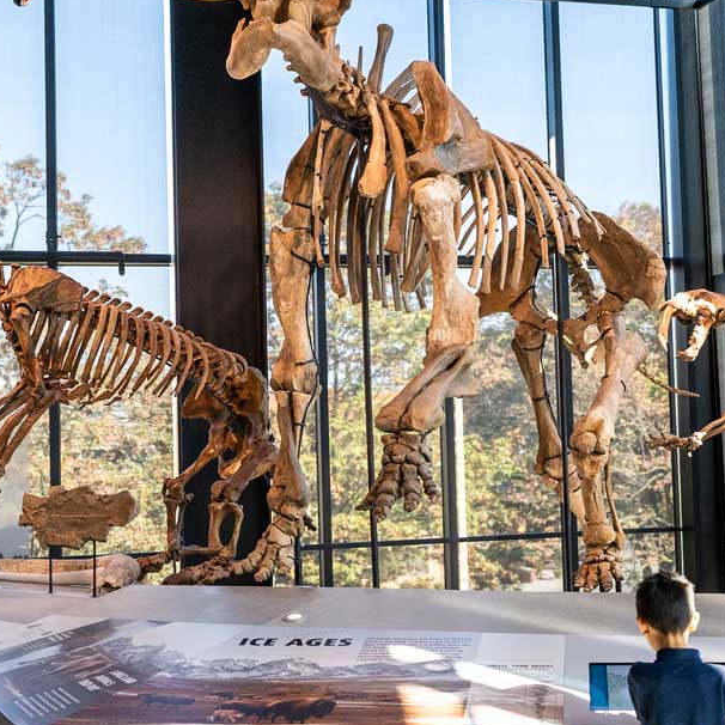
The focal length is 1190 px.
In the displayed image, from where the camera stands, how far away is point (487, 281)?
6.46 m

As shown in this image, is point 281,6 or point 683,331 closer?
point 281,6

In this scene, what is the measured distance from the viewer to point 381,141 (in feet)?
17.1

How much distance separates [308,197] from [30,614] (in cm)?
233

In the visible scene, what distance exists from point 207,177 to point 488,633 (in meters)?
7.74

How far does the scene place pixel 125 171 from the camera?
11488mm

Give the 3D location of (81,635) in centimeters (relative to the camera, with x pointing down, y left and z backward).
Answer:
(102, 103, -453)

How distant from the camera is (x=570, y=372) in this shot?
12.1 m

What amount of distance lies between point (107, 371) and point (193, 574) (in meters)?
1.28

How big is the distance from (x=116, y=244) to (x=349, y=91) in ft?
21.8

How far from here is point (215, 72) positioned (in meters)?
11.4

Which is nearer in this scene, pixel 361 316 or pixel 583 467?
pixel 583 467

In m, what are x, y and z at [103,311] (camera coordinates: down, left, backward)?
(-0.29, 1.46, -6.95)

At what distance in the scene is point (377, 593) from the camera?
18.5ft

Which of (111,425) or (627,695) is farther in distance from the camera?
(111,425)

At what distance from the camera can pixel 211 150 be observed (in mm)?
11312

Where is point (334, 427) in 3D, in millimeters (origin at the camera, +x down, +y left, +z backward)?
(630, 259, -11516)

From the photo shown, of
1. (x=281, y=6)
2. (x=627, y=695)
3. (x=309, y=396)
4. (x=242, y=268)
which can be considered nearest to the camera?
(x=627, y=695)

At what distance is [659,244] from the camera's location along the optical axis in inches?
489

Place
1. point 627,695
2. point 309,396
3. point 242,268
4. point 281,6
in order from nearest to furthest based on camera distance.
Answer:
point 627,695, point 281,6, point 309,396, point 242,268

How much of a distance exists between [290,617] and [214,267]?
6795 mm

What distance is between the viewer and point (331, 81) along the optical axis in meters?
4.93

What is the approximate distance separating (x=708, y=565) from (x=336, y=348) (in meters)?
4.48
